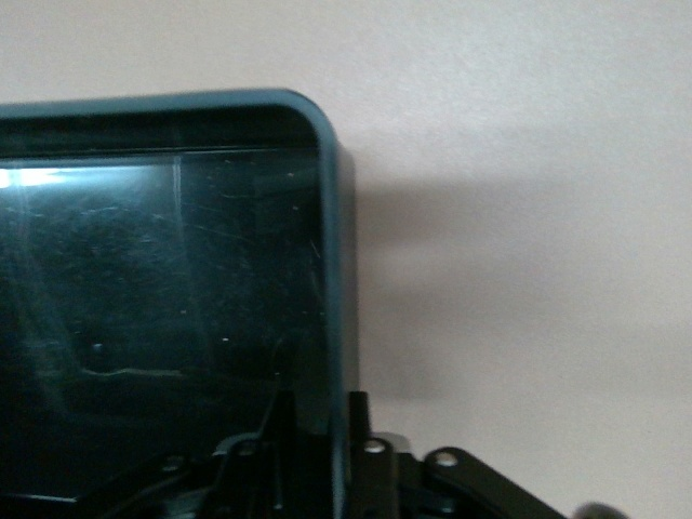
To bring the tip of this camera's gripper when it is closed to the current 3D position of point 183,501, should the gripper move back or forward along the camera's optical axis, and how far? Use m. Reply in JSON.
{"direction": "back", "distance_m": 0.060}

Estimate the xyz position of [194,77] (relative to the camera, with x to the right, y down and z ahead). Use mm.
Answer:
(-71, -85, 191)

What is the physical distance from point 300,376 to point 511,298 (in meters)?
0.107

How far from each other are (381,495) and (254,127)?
107 mm

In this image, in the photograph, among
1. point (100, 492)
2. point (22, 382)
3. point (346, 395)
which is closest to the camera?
point (100, 492)

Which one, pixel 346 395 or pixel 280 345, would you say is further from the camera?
pixel 280 345

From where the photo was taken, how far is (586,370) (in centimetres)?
19.8

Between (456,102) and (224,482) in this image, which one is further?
(456,102)

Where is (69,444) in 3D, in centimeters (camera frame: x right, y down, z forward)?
(-15.3, 10.1, 22.7)

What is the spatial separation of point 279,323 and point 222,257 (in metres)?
0.040

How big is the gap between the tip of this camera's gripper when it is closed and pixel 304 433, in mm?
48

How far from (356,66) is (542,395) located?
17.7 cm

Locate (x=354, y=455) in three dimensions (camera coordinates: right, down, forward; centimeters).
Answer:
(0.1, 5.3, 11.4)

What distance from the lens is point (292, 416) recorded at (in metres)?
0.151

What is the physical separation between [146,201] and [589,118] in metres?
0.195

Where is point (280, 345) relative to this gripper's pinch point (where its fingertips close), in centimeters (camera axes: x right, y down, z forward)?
(-2.2, -2.0, 3.5)

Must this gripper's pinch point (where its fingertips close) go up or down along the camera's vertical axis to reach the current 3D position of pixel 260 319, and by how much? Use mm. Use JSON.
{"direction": "up", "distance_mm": 32}

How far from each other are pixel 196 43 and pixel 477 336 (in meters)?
0.188

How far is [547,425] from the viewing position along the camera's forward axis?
0.207 meters

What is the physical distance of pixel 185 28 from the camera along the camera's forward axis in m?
0.186

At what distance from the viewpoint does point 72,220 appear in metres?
0.196

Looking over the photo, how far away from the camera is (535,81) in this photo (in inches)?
6.74

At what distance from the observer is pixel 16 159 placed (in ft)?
0.627

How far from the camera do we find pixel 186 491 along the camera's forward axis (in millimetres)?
105

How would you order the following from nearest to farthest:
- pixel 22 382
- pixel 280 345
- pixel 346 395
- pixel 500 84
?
pixel 346 395 < pixel 500 84 < pixel 280 345 < pixel 22 382

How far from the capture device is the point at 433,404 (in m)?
0.214
